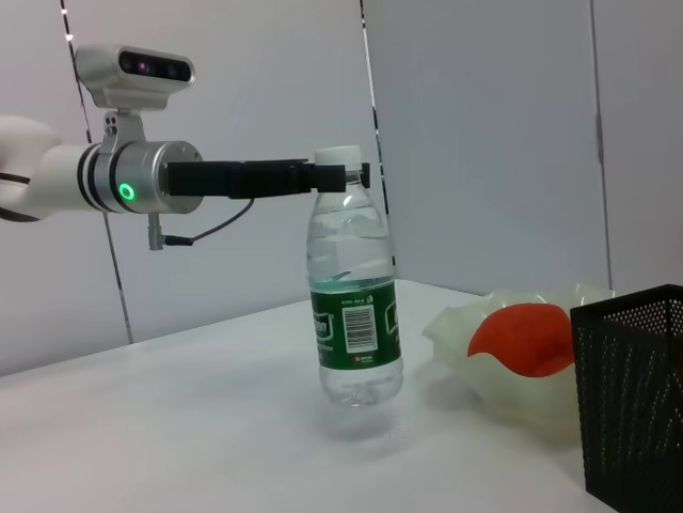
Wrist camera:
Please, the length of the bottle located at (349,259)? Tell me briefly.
The overall length of the bottle located at (349,259) works out to 0.178 meters.
